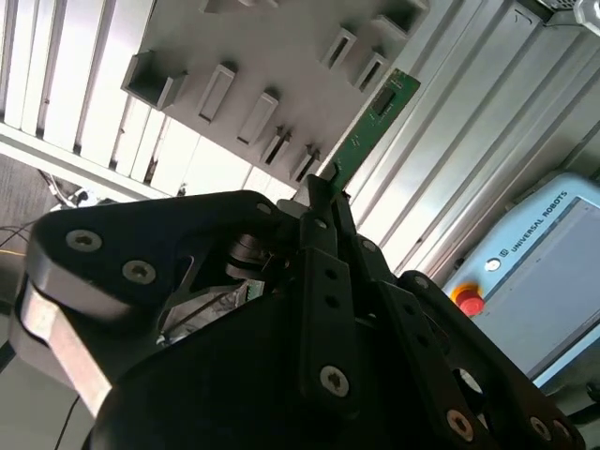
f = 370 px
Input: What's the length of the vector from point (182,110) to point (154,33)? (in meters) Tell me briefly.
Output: That's roughly 0.071 meters.
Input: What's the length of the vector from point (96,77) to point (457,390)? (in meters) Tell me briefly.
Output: That's roughly 0.410 meters.
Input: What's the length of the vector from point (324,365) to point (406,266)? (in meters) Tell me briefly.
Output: That's roughly 0.421 meters.
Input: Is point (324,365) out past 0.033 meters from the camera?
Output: yep
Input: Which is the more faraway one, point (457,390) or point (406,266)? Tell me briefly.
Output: That would be point (406,266).
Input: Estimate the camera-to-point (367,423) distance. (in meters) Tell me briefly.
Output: I'd estimate 0.069 meters.
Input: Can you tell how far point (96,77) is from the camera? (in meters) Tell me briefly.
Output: 0.363 meters from the camera.
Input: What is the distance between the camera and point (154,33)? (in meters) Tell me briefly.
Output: It's about 0.336 meters away.
